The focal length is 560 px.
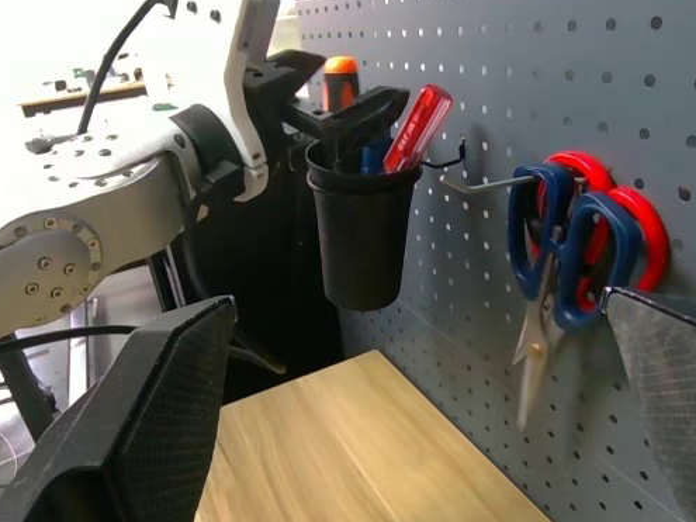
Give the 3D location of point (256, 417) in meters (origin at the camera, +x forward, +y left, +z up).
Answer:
(0.579, 0.094, -0.161)

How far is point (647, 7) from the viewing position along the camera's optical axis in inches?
9.10

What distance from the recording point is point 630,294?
99 mm

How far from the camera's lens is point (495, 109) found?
34.0 centimetres

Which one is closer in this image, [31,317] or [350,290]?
[31,317]

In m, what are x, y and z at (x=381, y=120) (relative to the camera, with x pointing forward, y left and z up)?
(0.338, -0.021, 0.085)

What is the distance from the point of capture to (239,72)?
266 millimetres

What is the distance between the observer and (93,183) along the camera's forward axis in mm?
252

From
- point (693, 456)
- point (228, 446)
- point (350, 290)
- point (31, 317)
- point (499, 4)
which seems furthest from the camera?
point (228, 446)

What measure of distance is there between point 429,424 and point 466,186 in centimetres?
25.9

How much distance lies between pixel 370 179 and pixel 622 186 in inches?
5.92

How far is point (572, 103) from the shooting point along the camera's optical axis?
283 millimetres

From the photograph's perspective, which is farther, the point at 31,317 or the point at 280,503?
the point at 280,503

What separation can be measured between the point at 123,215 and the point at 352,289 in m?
0.198

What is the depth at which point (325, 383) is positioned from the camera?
24.27 inches

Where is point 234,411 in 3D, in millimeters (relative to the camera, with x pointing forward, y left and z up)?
(593, 120, -159)

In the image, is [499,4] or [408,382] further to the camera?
[408,382]

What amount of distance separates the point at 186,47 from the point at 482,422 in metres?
0.374

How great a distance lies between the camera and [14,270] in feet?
0.776

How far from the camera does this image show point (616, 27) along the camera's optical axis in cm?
24.7

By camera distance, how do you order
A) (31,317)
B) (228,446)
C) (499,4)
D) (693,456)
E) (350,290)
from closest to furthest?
(693,456) < (31,317) < (499,4) < (350,290) < (228,446)

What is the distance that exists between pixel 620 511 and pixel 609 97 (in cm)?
25.3

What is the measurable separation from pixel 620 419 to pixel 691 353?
0.273 m
